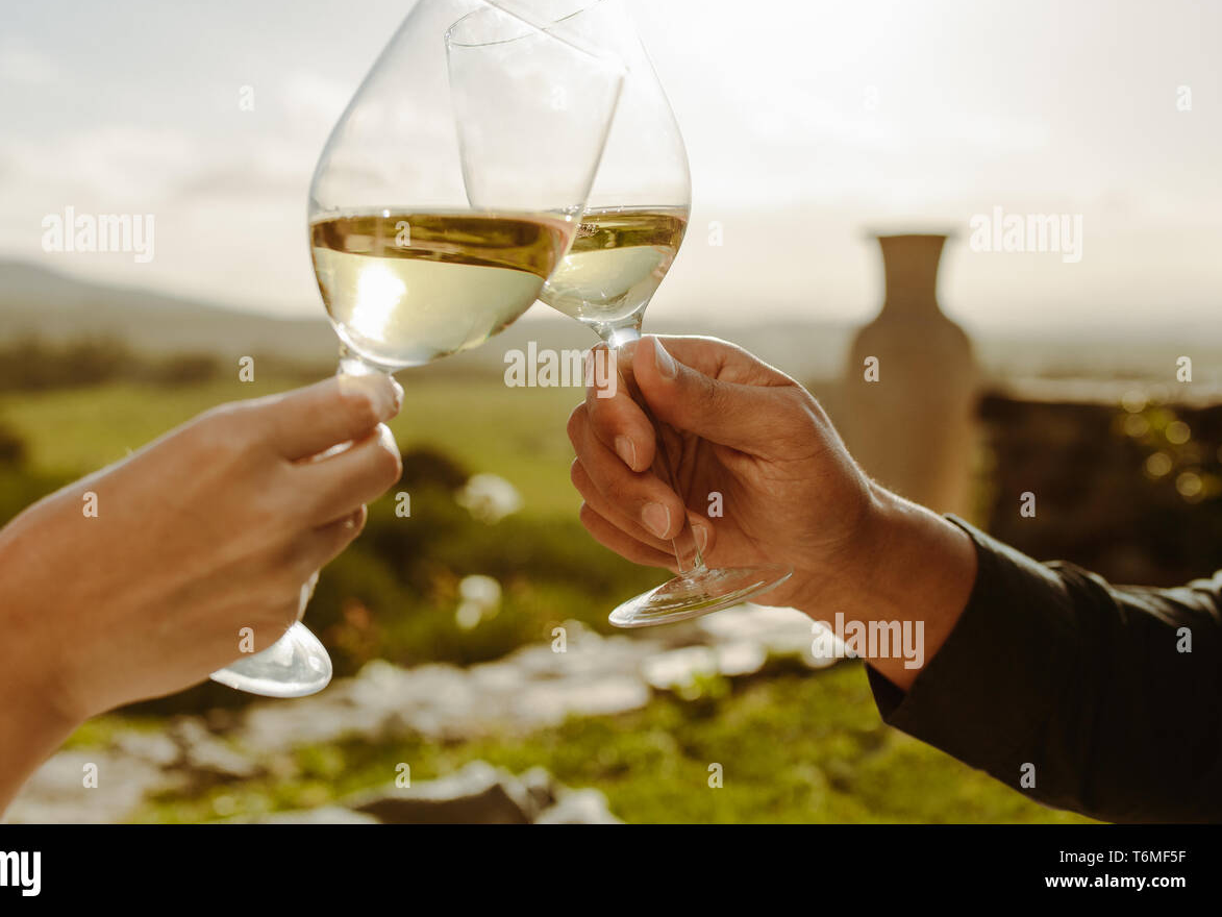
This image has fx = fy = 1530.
Q: what depth is the second wine glass located at (446, 207) at
A rough figure will do. Use a full sentence.
A: The distance from the camera to the second wine glass located at (446, 207) is 45 centimetres.
Q: what length is the second wine glass located at (446, 207)
A rough figure will do. Use a full sentence.
A: The true length of the second wine glass located at (446, 207), not its pixel size, is 22 centimetres.
